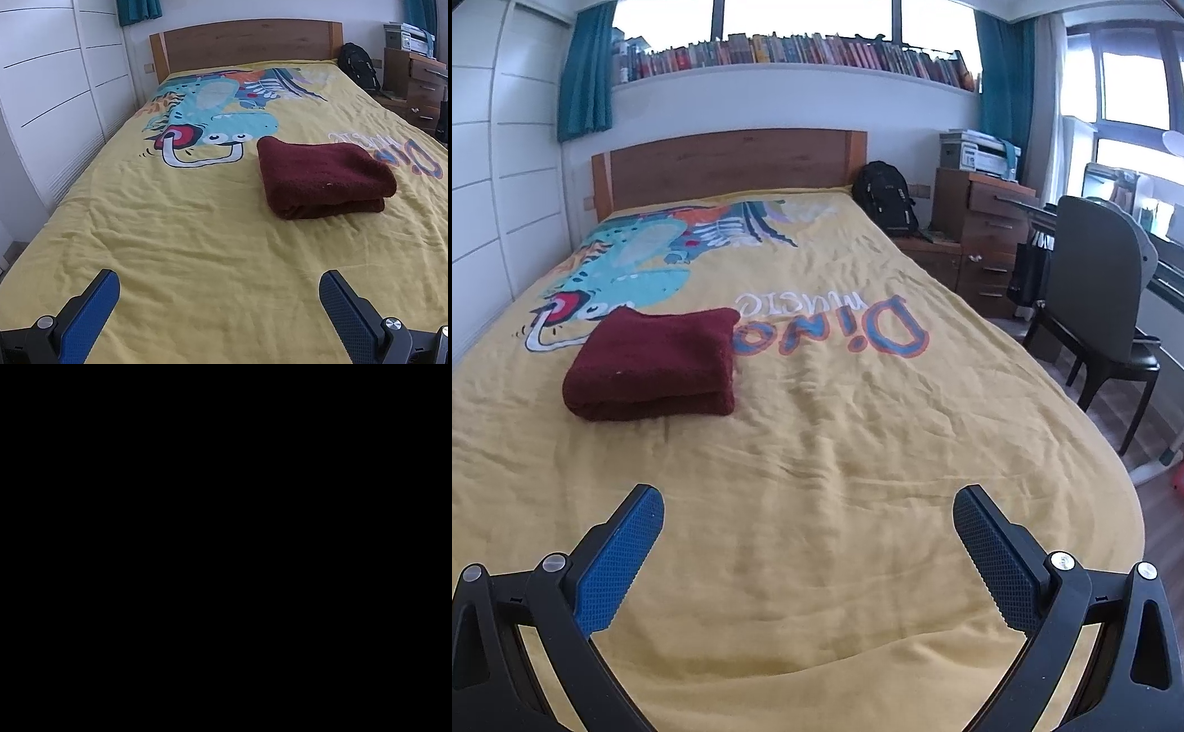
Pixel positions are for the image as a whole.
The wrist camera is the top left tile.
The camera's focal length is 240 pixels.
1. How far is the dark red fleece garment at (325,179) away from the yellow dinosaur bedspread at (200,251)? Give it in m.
0.248 meters
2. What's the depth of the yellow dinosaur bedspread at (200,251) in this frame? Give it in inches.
15.2 inches
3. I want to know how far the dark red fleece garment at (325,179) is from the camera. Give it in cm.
39.1 centimeters
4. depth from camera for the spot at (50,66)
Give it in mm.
860 millimeters
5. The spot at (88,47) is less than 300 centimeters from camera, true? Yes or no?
Yes
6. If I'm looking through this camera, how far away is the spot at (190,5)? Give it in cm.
152.9 centimeters
